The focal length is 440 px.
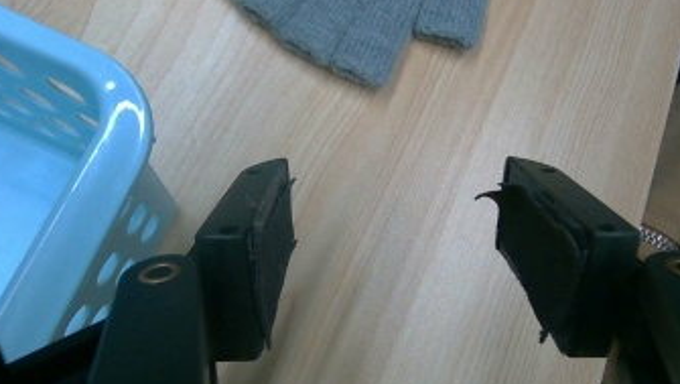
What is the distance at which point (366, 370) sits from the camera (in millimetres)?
158

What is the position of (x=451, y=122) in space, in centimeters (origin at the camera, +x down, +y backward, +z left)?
(-3.0, -18.9, -4.9)

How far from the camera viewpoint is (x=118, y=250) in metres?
0.124

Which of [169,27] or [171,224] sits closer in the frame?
[171,224]

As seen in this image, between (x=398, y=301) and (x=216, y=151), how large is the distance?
0.091 metres

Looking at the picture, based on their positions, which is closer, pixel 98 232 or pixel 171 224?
pixel 98 232

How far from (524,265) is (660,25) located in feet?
0.678

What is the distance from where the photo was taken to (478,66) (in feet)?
0.652

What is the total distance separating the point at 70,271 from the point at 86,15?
14.4cm

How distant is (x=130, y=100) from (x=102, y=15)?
122mm

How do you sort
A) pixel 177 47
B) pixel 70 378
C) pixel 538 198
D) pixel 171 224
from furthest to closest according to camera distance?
pixel 177 47
pixel 171 224
pixel 538 198
pixel 70 378

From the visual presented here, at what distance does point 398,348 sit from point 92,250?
0.376 ft

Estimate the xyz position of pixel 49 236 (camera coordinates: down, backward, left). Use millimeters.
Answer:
(8, -80, 51)

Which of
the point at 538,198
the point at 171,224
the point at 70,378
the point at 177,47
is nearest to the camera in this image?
the point at 70,378

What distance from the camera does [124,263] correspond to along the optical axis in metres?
0.130

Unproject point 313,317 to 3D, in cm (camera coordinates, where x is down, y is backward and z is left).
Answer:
(4.6, -16.1, 0.9)

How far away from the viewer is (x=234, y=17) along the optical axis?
0.190 meters

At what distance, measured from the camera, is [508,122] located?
7.59 inches

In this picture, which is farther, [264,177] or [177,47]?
[177,47]

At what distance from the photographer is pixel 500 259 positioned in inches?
6.91

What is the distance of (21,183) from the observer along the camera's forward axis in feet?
0.528

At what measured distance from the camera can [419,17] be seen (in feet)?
0.640

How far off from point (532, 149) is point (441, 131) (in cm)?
4.3
